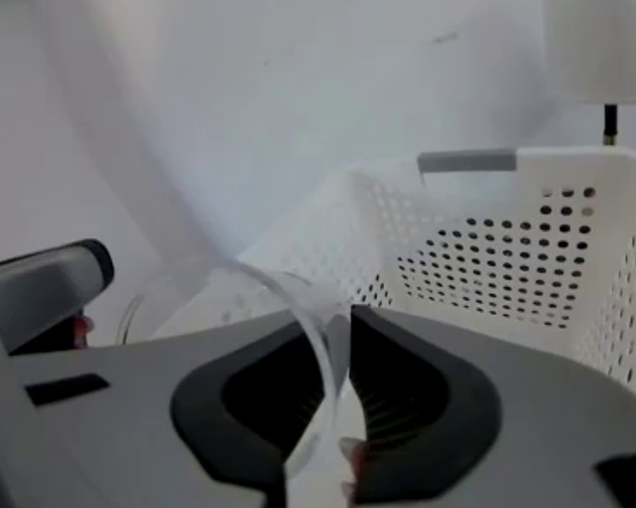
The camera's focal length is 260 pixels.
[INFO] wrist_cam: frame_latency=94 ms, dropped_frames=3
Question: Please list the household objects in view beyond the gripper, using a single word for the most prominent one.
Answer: Basket

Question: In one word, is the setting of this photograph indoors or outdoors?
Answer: Indoors

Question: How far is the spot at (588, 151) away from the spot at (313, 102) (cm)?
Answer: 38.6 cm

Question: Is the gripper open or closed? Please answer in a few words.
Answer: It appears nearly closed.

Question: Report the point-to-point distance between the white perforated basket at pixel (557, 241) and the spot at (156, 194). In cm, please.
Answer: 100.5 cm

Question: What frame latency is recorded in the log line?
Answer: The recorded frame latency is 94 ms.

